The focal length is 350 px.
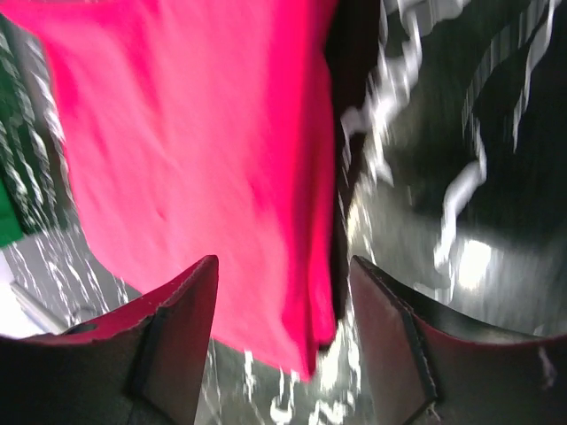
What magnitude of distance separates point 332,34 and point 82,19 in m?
0.16

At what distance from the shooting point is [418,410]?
0.07 meters

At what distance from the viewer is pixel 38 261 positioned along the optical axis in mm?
554

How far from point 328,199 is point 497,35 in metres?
0.09

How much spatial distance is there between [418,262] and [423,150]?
55 millimetres

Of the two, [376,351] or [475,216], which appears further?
[475,216]

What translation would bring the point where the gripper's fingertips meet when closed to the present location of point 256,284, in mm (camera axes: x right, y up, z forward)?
(-16, -21, 57)

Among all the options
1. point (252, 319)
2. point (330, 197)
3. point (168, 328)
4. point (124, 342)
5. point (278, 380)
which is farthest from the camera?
point (278, 380)

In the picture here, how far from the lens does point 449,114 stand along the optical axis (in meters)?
0.14

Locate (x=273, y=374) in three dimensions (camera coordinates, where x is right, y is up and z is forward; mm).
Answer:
(-11, -130, 285)

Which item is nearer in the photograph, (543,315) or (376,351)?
(376,351)

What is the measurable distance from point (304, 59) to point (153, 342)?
11.6 centimetres

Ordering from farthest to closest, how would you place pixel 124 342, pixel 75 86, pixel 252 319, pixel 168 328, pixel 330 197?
pixel 75 86
pixel 252 319
pixel 330 197
pixel 168 328
pixel 124 342

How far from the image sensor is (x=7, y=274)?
0.73 metres

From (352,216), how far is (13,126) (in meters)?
0.42

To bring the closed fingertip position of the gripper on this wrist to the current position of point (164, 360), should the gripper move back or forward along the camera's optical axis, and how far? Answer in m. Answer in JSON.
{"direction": "back", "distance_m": 0.066}

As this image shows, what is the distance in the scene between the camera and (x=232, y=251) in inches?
8.16

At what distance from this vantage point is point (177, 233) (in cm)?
23.3

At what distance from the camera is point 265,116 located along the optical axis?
15.5 cm

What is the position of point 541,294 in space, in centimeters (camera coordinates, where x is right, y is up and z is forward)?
(10.6, -3.2, 14.3)

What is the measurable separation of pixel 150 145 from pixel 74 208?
0.760 feet

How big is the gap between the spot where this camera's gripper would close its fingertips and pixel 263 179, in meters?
0.04

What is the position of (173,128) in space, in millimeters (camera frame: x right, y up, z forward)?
(-64, 49, 195)

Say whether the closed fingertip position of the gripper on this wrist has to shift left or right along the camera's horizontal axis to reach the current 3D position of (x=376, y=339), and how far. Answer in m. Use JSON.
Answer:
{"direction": "right", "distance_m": 0.029}

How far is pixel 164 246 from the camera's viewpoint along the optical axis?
0.817ft

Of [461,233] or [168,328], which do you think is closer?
[168,328]

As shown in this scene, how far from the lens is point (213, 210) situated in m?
0.20
